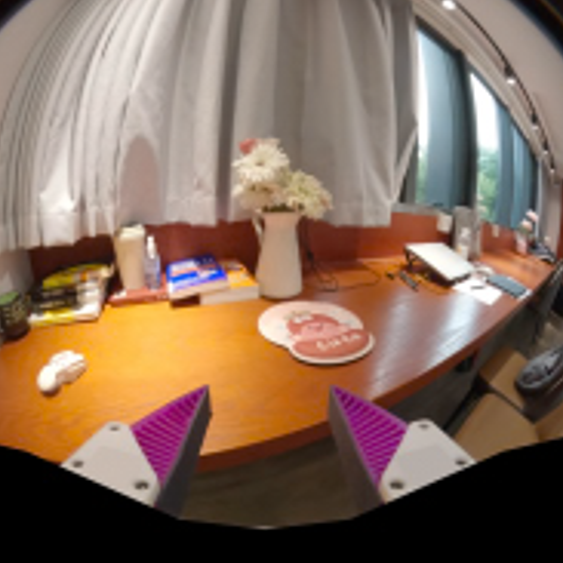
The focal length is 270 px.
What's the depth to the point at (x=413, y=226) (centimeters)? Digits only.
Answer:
112.3
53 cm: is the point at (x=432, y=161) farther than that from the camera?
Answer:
yes
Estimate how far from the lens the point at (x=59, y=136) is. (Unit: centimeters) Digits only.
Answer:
37.2
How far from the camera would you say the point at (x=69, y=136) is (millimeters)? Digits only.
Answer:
383
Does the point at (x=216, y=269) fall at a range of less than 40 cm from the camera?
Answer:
no
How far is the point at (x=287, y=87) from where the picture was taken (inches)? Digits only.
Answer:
26.7
